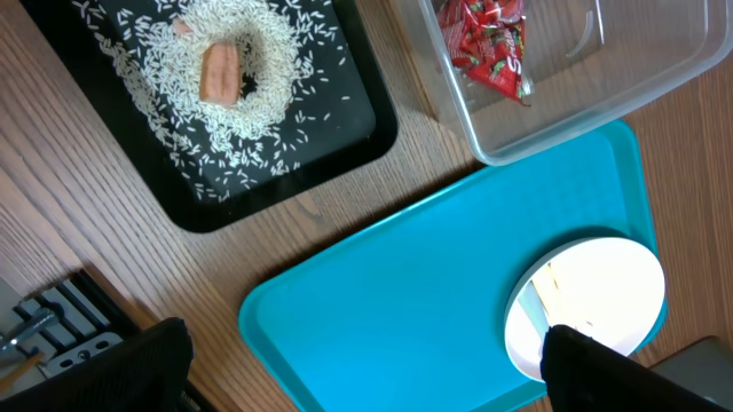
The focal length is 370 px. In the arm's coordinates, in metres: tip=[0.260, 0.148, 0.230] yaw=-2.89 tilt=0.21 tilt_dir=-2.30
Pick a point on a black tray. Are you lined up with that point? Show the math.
Black tray: at (339, 153)
Spot straight below the gripper: (319, 154)
Gap right in the picture ≈ 0.017 m
Gap up in the picture ≈ 0.001 m
Picture right, in the arm's axes = (cos(yaw), sin(yaw)) = (cos(-2.89), sin(-2.89)) = (-0.969, -0.249)
Picture up, in the arm's axes = (-sin(yaw), cos(yaw)) = (0.249, -0.969)
Move = gap right · picture right + gap up · picture up = 0.017 · (-0.969, -0.249) + 0.001 · (0.249, -0.969) = (-0.016, -0.005) m
New position = tip + move = (0.260, 0.148) + (-0.016, -0.005) = (0.244, 0.143) m
Distance to move = √((-0.016)² + (-0.005)²) = 0.017 m
Lined up (within 0.02 m)? 0.017 < 0.02, so yes
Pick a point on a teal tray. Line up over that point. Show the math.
Teal tray: at (372, 326)
Spot straight below the gripper: (319, 154)
Gap right in the picture ≈ 0.049 m
Gap up in the picture ≈ -0.181 m
Picture right, in the arm's axes = (cos(yaw), sin(yaw)) = (cos(-2.89), sin(-2.89)) = (-0.969, -0.249)
Picture up, in the arm's axes = (-sin(yaw), cos(yaw)) = (0.249, -0.969)
Move = gap right · picture right + gap up · picture up = 0.049 · (-0.969, -0.249) + (-0.181) · (0.249, -0.969) = (-0.093, 0.163) m
New position = tip + move = (0.260, 0.148) + (-0.093, 0.163) = (0.167, 0.311) m
Distance to move = √((-0.093)² + 0.163²) = 0.188 m
Already lined up (within 0.02 m)? 0.188 ≥ 0.02, so no
